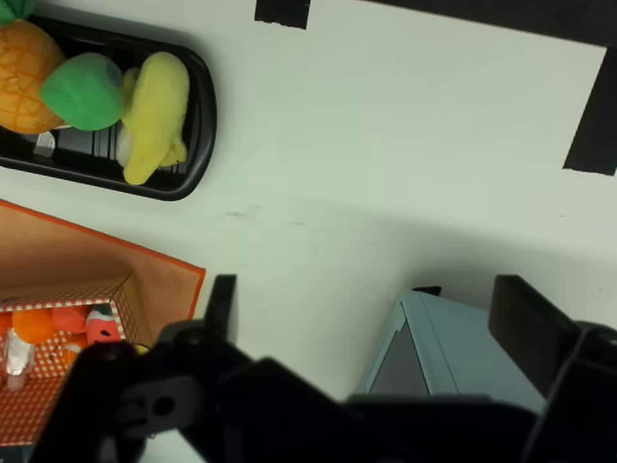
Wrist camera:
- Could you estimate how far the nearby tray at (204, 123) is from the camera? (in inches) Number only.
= 17.8
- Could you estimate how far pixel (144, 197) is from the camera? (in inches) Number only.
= 19.2
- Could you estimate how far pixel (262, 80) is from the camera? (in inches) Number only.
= 18.2
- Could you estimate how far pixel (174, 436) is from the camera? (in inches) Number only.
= 25.4
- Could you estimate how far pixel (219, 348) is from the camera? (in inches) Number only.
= 4.4
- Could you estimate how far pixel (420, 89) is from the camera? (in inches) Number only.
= 18.3
